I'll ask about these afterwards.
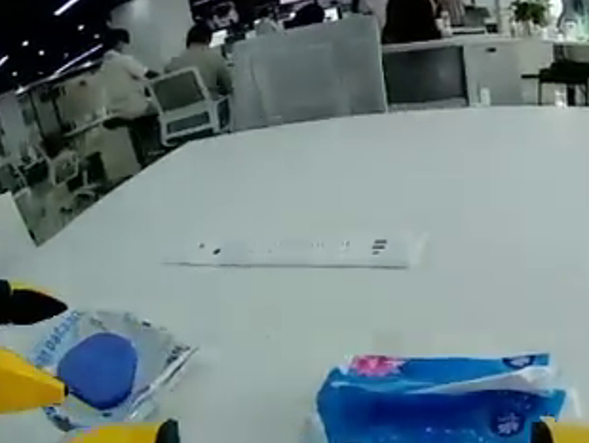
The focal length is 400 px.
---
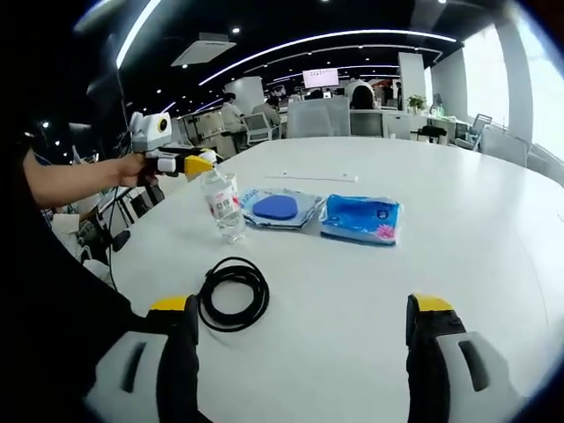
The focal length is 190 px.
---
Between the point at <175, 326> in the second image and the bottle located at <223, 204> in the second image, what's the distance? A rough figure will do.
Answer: 1 foot
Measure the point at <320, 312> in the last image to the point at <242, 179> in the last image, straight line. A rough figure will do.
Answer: 2 feet
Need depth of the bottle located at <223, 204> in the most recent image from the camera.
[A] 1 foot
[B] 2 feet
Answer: A
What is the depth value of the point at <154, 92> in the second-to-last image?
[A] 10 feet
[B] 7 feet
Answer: A
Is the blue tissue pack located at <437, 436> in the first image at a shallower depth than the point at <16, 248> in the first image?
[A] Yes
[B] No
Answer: A
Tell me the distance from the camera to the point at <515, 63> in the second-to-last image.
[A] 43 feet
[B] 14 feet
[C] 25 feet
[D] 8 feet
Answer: D
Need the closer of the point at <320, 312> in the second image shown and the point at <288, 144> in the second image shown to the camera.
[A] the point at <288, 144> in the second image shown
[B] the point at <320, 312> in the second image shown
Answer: B
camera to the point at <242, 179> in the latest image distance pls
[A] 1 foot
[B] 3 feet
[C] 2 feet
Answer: C
